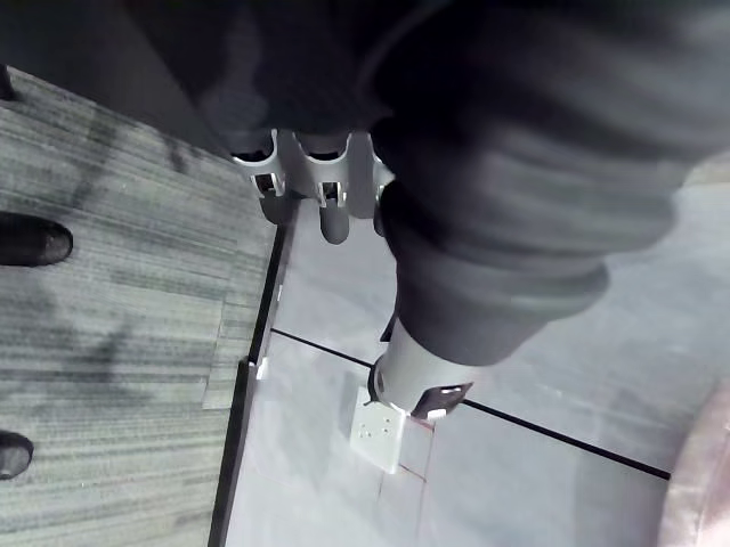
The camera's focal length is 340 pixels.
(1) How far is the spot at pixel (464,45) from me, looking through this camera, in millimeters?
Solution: 40 millimetres, roughly.
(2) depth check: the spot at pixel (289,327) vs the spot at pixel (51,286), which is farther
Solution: It would be the spot at pixel (289,327).
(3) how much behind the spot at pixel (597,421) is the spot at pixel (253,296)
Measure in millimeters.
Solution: 401 millimetres more distance.
